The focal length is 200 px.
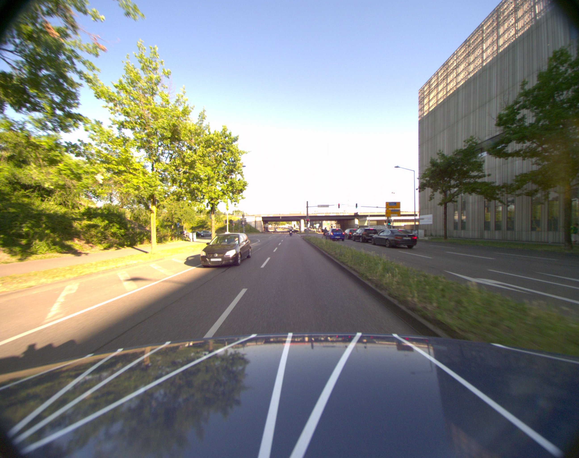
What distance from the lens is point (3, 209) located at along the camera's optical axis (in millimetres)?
12814

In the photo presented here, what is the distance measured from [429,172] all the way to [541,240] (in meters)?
11.8

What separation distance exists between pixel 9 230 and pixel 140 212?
14954mm

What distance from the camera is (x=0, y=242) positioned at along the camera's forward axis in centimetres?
1102

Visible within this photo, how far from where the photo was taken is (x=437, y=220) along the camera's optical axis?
33.6m

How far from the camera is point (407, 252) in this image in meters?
13.1

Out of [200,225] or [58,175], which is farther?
[200,225]

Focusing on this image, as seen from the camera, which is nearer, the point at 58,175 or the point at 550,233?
the point at 58,175

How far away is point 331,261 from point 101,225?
20.4m

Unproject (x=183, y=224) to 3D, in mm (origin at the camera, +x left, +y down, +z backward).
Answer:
(39663, -2665, -75663)

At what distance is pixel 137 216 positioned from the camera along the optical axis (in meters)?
26.6

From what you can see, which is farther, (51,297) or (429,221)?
(429,221)

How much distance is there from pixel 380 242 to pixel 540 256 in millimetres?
8808

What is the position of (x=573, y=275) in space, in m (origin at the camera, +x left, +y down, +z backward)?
(-9.70, 1.51, -6.97)

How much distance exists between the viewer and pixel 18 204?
46.9 feet

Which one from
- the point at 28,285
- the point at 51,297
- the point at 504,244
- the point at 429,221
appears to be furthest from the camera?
the point at 429,221

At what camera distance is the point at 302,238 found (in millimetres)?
30719

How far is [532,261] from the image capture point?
10190mm

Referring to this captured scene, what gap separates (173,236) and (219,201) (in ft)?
26.4

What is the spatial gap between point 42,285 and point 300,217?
2927 inches

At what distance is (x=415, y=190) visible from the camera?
1110 inches

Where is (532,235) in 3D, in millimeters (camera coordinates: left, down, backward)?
(-24222, 384, -20382)

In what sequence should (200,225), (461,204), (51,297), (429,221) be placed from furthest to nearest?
(200,225) → (429,221) → (461,204) → (51,297)
